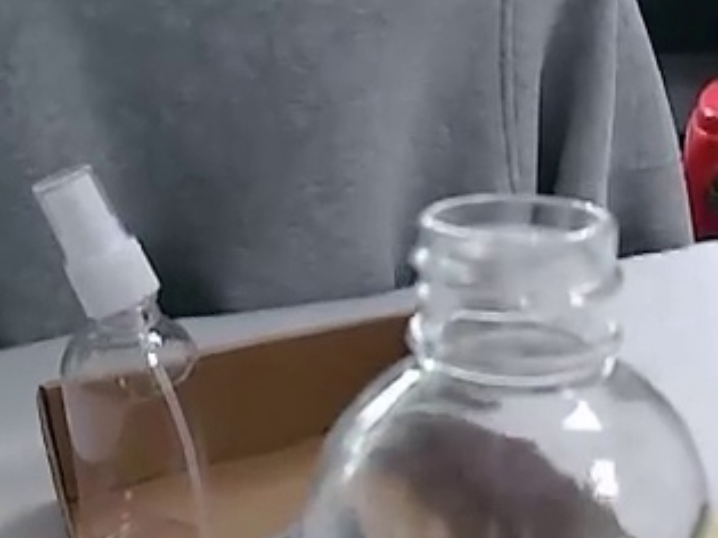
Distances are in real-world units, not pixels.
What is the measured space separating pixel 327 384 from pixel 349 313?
103mm

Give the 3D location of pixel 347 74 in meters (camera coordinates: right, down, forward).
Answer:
(-0.005, -0.092, 0.496)

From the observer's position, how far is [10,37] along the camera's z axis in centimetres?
45.6

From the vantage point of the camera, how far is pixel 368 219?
1.768ft

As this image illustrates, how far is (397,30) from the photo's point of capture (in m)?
0.49

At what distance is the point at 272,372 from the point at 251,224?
0.402ft

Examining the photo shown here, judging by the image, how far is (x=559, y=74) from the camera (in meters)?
0.53

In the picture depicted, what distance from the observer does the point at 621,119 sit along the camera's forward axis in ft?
1.79

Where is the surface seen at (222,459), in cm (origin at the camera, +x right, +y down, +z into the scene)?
(-5.6, 7.9, 43.0)

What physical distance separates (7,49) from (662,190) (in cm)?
34.0

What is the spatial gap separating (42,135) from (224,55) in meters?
0.09

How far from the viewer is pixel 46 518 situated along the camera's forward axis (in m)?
0.40

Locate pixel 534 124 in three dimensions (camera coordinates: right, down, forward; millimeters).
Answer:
(91, -75, 533)

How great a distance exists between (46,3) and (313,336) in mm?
178

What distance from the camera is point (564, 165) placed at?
54.9cm

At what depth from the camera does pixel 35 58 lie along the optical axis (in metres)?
0.46

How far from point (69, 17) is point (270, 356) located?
169 mm

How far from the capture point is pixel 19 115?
47.3 cm
